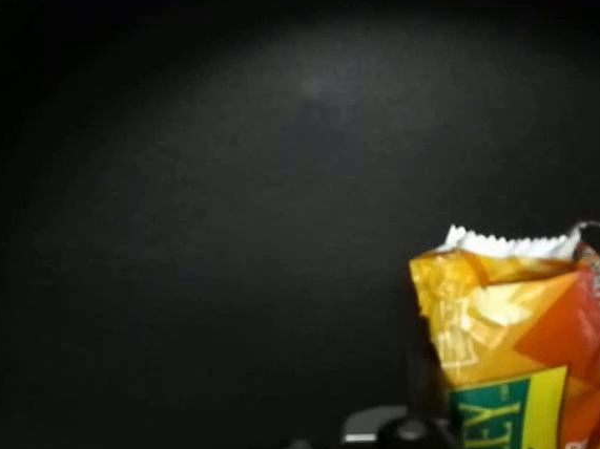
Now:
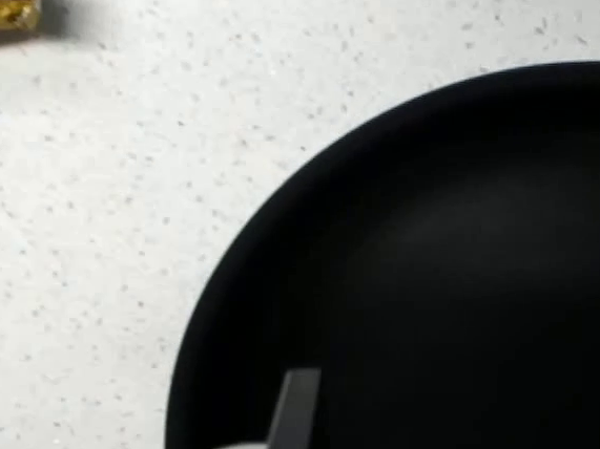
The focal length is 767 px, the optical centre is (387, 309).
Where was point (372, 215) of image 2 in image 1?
[268, 24]
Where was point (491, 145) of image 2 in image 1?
out of view
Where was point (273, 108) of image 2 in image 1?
out of view
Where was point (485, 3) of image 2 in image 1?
out of view
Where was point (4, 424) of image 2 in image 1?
out of view
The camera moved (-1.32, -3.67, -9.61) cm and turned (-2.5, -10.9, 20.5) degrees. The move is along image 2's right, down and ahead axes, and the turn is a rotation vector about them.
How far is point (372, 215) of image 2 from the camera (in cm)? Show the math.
Match in image 1: (268, 24)
Lens distortion: small
Without the rotation = (268, 24) rotated by (2.5, 10.9, -20.5) degrees = (314, 27)
Parallax in y = 27 - 215 = -188 px
Pixels from centre = 27 - 309 = -282 px
Depth = (focal length · move down - pixels from centre · move ahead) / parallax = (767 · (-3.67) - (-282) · (-9.61)) / (-188) = (-2814.89 - 2710.02) / (-188) = -5524.91 / (-188) = 29.4 cm
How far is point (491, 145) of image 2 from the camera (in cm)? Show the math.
Match in image 1: out of view, so can't triangulate
Depth ≈ 28.2 cm
